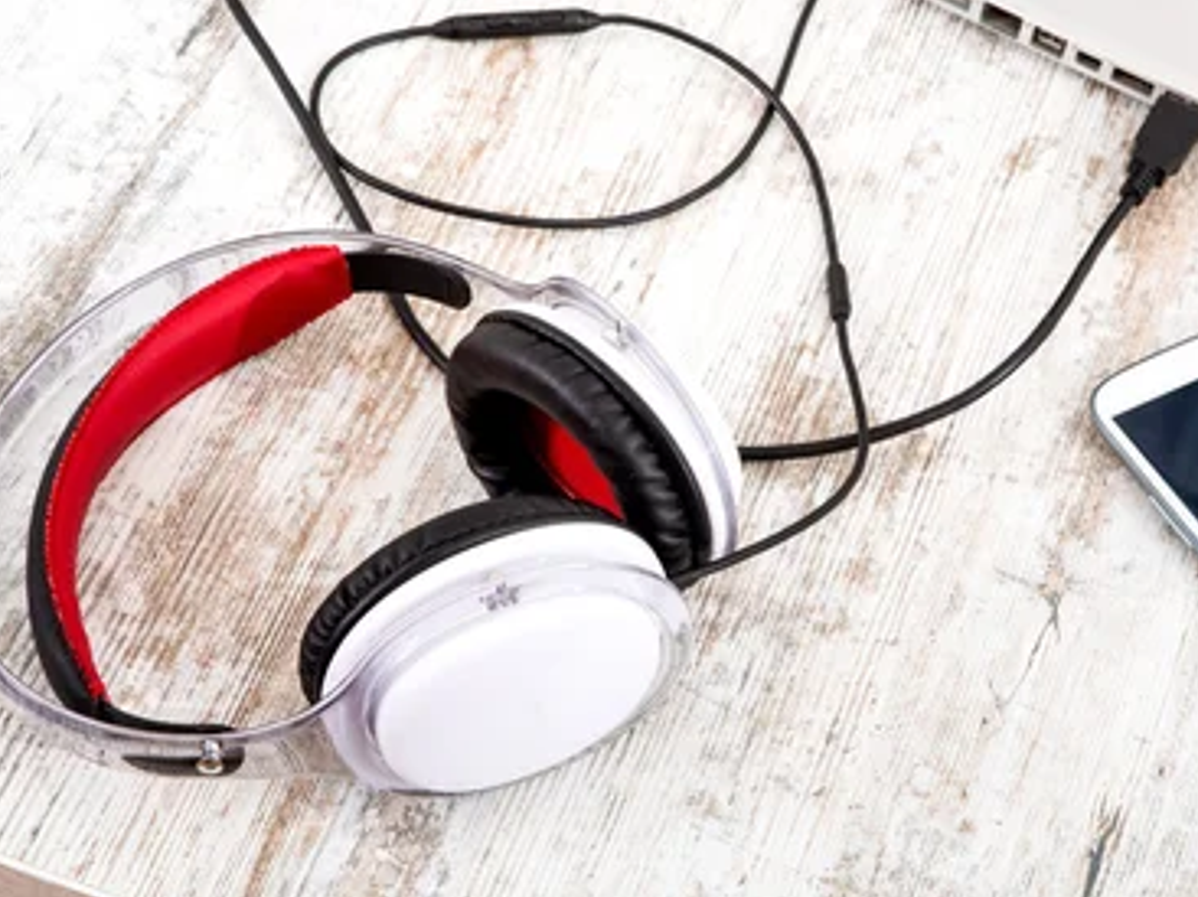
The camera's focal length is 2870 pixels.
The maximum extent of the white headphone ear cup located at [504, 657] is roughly 0.081 m.
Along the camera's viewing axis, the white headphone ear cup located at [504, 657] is 0.624 m out.
